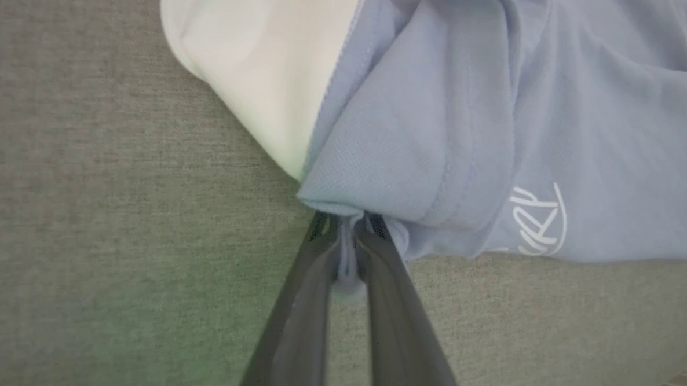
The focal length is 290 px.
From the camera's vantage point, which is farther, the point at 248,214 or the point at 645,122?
the point at 645,122

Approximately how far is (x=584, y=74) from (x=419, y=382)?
0.536 feet

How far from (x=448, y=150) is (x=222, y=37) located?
83 mm

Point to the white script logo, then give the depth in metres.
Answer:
(538,220), 0.112 metres

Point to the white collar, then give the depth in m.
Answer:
(269,66), 0.091 m

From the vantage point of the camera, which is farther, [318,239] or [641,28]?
[641,28]

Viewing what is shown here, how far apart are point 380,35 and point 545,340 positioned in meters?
0.157

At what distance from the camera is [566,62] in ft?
0.400

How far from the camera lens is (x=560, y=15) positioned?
121 mm

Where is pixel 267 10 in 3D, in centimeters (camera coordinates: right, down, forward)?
(-2.7, -6.4, 9.5)

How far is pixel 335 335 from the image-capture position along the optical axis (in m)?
0.106

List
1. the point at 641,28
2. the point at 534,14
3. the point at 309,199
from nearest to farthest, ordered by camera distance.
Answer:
the point at 309,199 → the point at 534,14 → the point at 641,28

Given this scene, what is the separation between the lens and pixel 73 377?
83 mm

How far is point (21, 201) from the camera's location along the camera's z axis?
8.1cm

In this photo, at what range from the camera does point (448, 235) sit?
103 millimetres

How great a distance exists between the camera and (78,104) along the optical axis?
0.087 meters

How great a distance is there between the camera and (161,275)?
0.298ft

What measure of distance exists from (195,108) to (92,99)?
0.107 feet

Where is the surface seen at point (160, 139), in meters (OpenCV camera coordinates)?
(-0.062, -0.018, 0.093)
